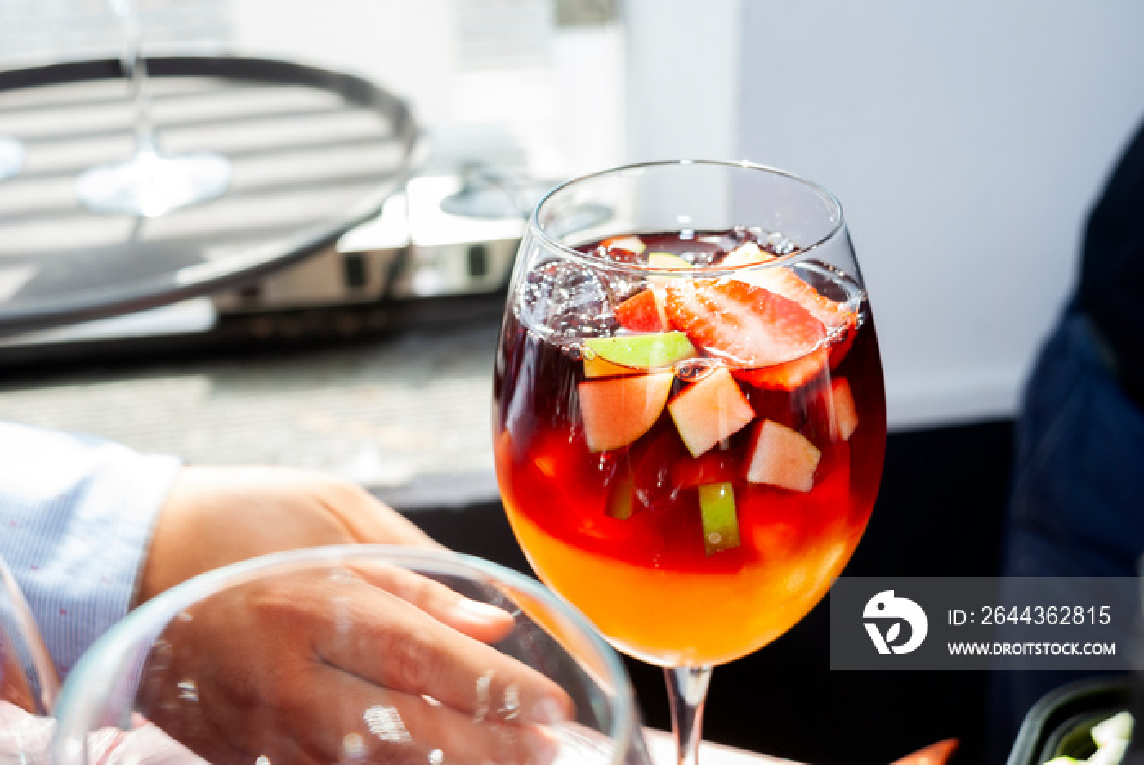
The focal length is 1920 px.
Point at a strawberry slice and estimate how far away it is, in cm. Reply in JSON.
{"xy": [742, 322], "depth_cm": 45.8}
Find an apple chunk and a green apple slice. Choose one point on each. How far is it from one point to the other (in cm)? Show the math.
Apple chunk: at (710, 411), depth ~ 45.3 cm
Green apple slice: at (643, 348), depth ~ 46.2 cm
Difference in the image plane ~ 2.1 cm
Depth difference = 46.2 - 45.3 = 0.9 cm
Straight-line distance = sqrt(difference in the image plane**2 + depth difference**2) = sqrt(2.1**2 + 0.9**2) = 2.3 cm
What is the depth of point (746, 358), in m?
0.46
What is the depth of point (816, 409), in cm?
46.2
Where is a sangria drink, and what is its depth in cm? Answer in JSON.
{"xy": [690, 407], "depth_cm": 45.4}
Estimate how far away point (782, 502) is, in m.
0.46
